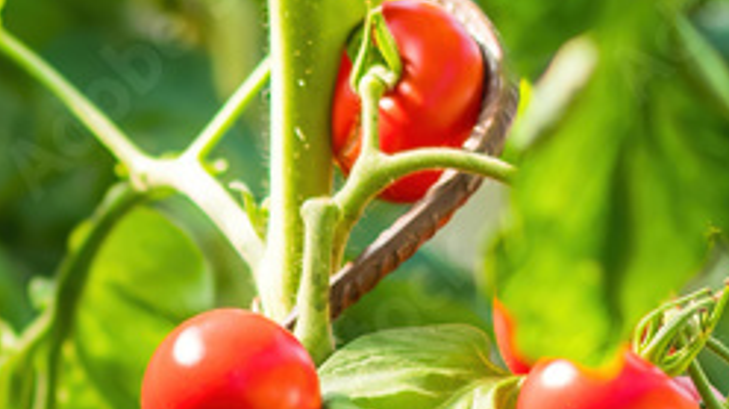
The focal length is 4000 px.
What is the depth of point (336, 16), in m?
0.815
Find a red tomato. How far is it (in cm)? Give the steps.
Pixel: (415, 92)
Edges: (383, 198), (448, 13)
Size in pixels = sqrt((448 - 383)^2 + (198 - 13)^2) = 196 px
Real size ≈ 4.1 cm
Distance = focal length * real size / size in pixels = 4000 * 4.1 / 196 = 83.7 cm
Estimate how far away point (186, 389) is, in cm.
74.5
